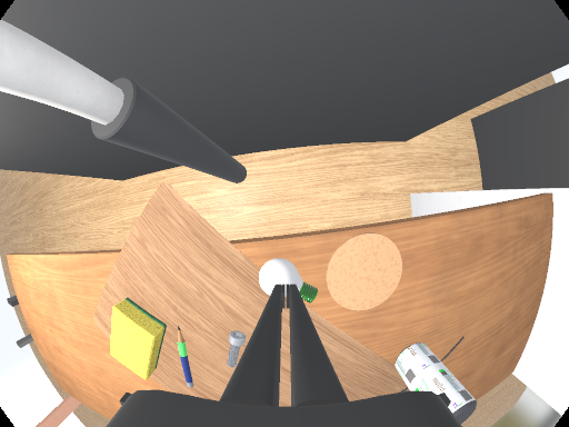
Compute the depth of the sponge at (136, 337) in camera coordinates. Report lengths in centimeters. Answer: roughly 18.9 cm
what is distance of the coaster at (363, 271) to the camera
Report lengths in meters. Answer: roughly 0.210 m
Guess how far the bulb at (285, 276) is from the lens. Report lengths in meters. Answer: roughly 0.180 m
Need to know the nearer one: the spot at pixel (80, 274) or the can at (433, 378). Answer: the can at (433, 378)
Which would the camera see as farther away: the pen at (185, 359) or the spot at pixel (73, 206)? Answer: the spot at pixel (73, 206)
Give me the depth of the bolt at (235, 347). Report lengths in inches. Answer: roughly 8.2 in
